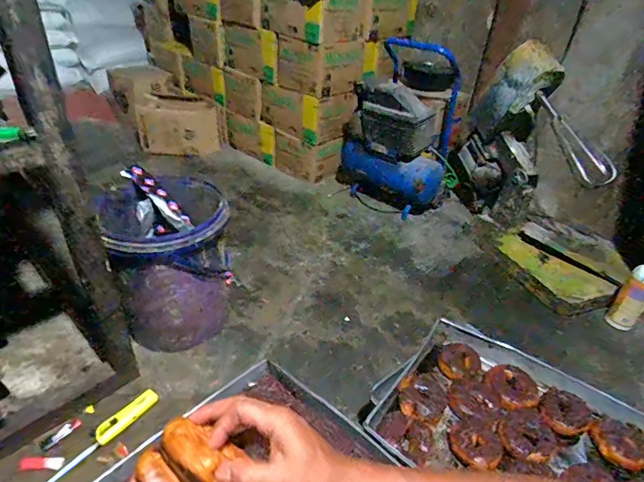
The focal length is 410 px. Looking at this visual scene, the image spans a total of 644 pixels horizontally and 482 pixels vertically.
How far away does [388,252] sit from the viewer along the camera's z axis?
158.6cm

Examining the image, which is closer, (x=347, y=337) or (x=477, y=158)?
(x=347, y=337)

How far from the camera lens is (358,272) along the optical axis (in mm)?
1519

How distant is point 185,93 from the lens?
2.485 m

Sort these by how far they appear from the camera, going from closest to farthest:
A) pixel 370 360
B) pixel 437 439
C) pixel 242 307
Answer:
pixel 437 439 < pixel 370 360 < pixel 242 307

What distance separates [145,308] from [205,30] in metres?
1.676

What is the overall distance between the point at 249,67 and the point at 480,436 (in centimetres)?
191.2

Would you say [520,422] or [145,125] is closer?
[520,422]

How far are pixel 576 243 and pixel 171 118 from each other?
6.718ft

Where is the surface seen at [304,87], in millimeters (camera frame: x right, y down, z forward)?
(-81, -702, 1891)

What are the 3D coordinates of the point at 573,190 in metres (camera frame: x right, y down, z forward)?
(0.946, -0.191, 1.531)

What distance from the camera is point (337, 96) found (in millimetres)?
1824

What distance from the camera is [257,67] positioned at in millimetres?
2049

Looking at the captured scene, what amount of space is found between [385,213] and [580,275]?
0.815 m

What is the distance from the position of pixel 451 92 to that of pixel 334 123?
526 mm

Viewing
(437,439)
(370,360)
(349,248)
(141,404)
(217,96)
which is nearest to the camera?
(437,439)

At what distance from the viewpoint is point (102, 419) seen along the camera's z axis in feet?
3.107

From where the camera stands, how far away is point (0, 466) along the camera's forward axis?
0.828 meters

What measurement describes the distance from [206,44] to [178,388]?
5.978ft

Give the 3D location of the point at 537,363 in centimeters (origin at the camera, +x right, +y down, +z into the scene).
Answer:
(46.9, 26.7, 89.3)

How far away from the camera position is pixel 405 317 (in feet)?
4.243

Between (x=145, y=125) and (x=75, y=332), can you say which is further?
(x=145, y=125)

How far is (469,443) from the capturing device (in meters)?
0.784
